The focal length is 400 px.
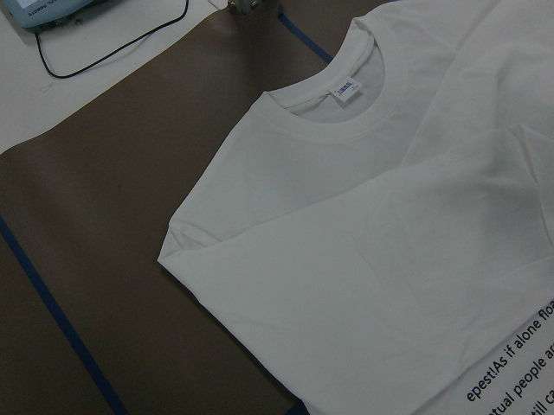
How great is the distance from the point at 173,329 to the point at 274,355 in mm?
97

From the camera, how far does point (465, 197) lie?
15.06 inches

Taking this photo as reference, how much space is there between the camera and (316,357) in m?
0.355

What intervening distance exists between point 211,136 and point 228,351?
227mm

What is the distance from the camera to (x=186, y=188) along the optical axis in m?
0.425

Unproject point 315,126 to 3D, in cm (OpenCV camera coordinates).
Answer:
(4.2, -9.1, 44.1)

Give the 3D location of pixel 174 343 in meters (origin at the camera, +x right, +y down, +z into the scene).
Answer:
(-0.094, 0.123, 0.369)

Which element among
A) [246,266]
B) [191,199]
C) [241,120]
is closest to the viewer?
[246,266]

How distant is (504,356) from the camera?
1.135ft

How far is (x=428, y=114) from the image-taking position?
0.436m

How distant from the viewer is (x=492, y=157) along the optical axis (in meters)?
0.400

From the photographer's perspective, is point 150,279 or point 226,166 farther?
point 226,166

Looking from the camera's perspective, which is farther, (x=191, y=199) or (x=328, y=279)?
(x=191, y=199)

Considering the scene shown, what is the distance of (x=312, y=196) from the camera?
41.2 cm

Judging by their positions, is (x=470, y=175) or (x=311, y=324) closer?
(x=311, y=324)

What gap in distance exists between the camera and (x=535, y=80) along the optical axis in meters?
0.442

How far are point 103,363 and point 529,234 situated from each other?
1.346 ft

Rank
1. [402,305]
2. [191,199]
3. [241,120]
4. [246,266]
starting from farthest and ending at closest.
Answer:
[241,120], [191,199], [246,266], [402,305]

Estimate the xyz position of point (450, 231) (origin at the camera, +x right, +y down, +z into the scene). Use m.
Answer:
(0.161, 0.020, 0.376)

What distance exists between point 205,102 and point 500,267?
349mm

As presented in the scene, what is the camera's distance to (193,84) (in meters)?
0.472

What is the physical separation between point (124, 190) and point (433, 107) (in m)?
0.345

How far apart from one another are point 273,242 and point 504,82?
311 millimetres
